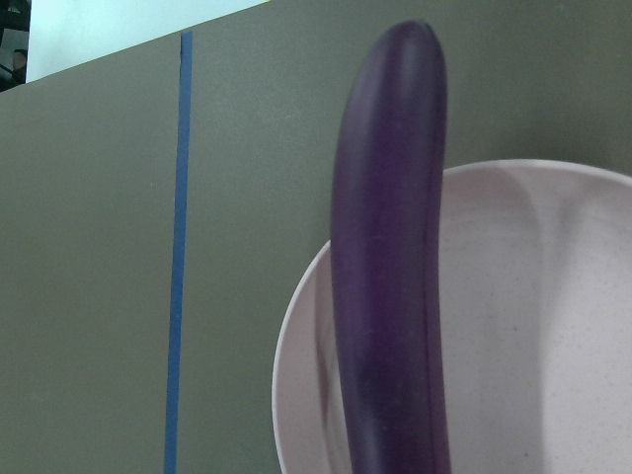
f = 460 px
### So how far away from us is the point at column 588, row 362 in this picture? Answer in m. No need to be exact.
0.18 m

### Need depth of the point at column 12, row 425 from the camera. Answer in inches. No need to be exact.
15 in

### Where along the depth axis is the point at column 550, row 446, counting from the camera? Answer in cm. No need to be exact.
18 cm

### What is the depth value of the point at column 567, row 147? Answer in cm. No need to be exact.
19 cm

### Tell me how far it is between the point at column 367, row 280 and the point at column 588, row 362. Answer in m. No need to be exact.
0.09 m

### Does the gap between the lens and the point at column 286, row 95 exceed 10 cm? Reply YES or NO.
YES

